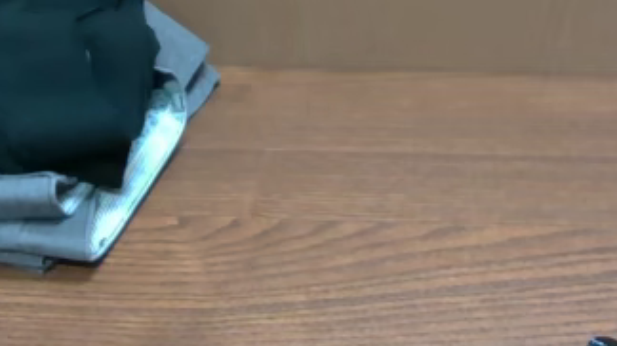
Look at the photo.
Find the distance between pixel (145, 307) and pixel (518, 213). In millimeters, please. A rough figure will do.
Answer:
approx. 248 millimetres
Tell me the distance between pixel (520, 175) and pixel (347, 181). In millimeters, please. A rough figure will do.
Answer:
approx. 128 millimetres
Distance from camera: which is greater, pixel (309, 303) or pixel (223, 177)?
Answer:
pixel (223, 177)
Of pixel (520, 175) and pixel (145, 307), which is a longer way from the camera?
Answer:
pixel (520, 175)
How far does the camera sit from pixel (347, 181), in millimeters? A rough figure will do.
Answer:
approx. 446 millimetres
